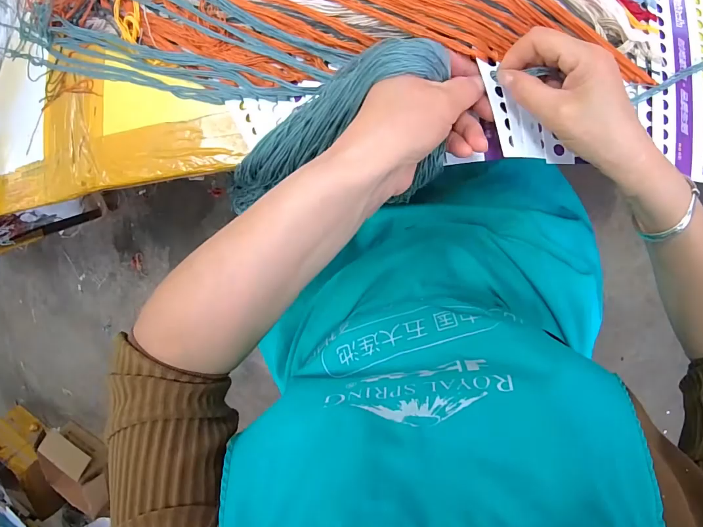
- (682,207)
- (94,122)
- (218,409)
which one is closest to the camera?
(682,207)

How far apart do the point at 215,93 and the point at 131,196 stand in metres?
1.027

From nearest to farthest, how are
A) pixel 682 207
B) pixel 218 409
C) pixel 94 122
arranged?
1. pixel 682 207
2. pixel 218 409
3. pixel 94 122

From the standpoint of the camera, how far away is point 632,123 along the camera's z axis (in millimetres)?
205

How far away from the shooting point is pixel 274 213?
23.6 cm

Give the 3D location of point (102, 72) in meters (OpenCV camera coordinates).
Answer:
(-0.298, -0.209, 0.365)

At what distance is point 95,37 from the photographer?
34.0 centimetres

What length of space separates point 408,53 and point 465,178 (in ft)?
0.766

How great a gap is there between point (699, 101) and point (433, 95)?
267mm

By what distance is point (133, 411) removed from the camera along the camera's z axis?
0.231 meters

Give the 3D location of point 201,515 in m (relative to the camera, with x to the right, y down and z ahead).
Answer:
(-0.093, 0.148, 0.192)

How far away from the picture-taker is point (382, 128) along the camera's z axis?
0.227m

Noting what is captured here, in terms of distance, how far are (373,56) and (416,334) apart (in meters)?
0.195

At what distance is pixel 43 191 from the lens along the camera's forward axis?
41.4cm

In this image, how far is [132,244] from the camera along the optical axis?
48.19 inches

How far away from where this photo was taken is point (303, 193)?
0.761ft

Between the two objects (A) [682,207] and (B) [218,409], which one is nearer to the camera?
(A) [682,207]

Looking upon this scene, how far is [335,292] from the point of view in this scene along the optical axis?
1.418 feet

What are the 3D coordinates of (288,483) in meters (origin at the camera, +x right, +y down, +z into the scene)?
(-0.036, 0.114, 0.187)

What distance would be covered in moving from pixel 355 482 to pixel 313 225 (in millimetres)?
144

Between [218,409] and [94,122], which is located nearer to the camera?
[218,409]

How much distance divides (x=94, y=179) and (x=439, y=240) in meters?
0.397

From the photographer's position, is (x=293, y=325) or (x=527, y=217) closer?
(x=527, y=217)
